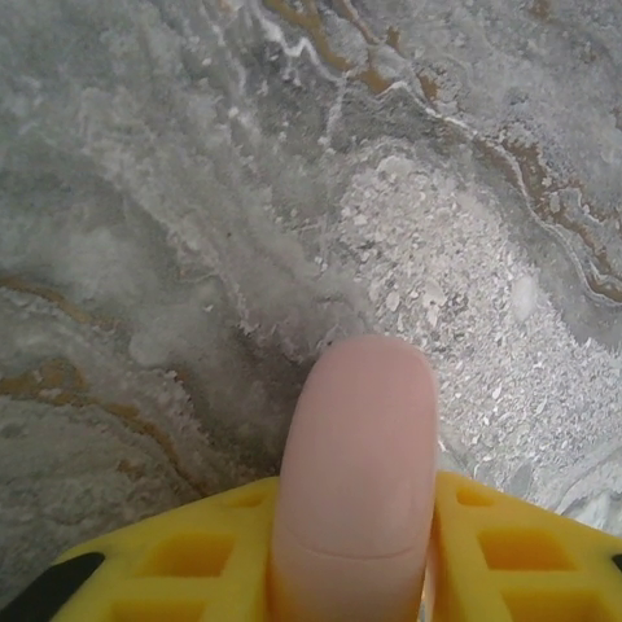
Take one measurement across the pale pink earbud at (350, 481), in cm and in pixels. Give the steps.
True size: about 2.1 cm
Endpoints: (281, 473), (433, 492)
Size in pixels = sqrt((433 - 281)^2 + (492 - 473)^2) = 153 px
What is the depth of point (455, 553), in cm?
6.2
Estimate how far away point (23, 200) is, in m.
0.068
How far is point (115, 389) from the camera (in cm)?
7.7
